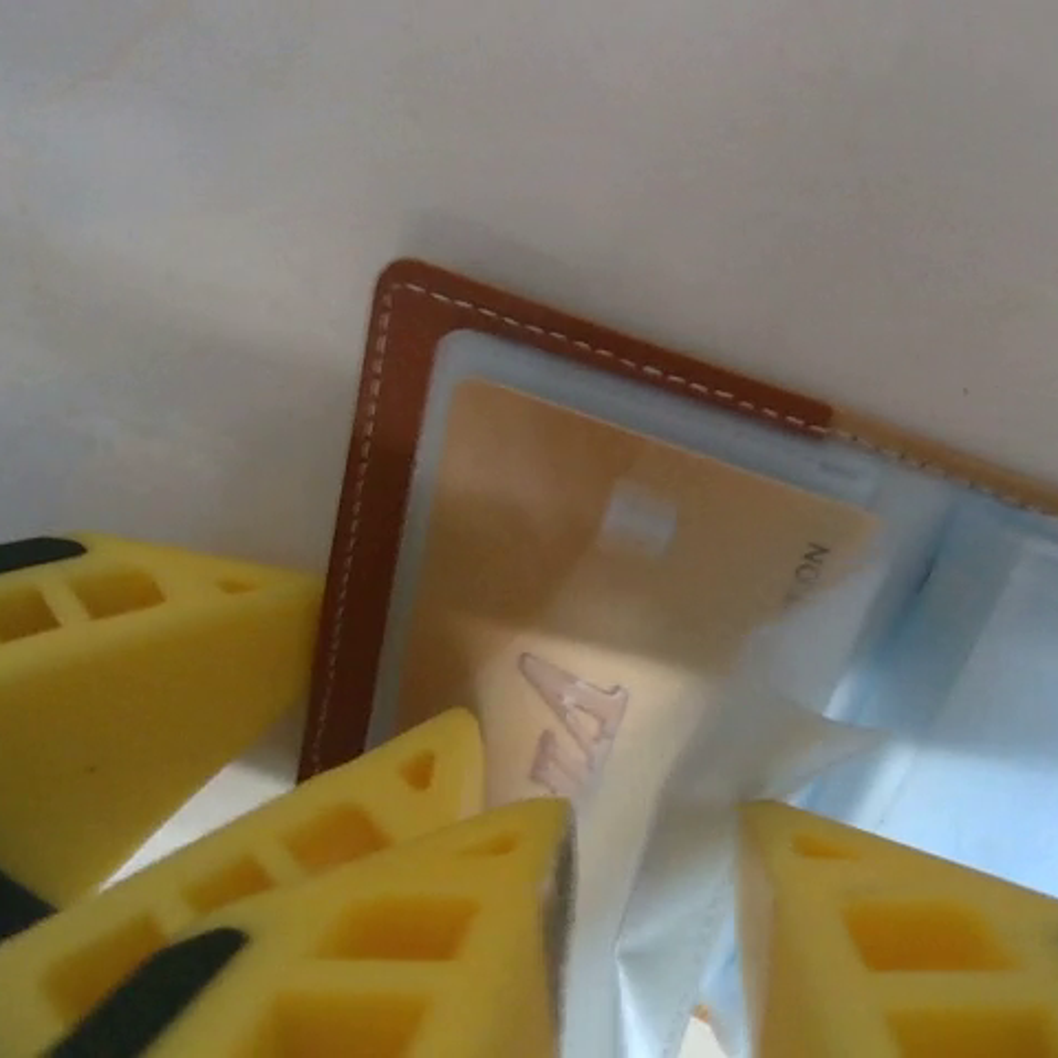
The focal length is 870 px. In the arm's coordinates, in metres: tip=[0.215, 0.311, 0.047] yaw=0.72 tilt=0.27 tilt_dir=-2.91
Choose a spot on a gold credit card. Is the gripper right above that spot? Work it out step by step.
Gold credit card: pixel (605, 541)
Going straight down, the gripper lands at: (691, 734)
Error right in the image ≈ -0.012 m
Error up in the image ≈ 0.025 m
Image right, in the arm's axes = (cos(yaw), sin(yaw)) = (cos(0.72), sin(0.72)) = (0.752, 0.659)
Image up, in the arm's axes = (-sin(yaw), cos(yaw)) = (-0.659, 0.752)
Move = error right × image right + error up × image up = -0.012 × (0.752, 0.659) + 0.025 × (-0.659, 0.752) = (-0.025, 0.011) m
New position = tip + move = (0.215, 0.311) + (-0.025, 0.011) = (0.190, 0.322) m
Length of the move = √((-0.025)² + 0.011²) = 0.027 m
Lined up (within 0.02 m)? 0.027 ≥ 0.02, so no
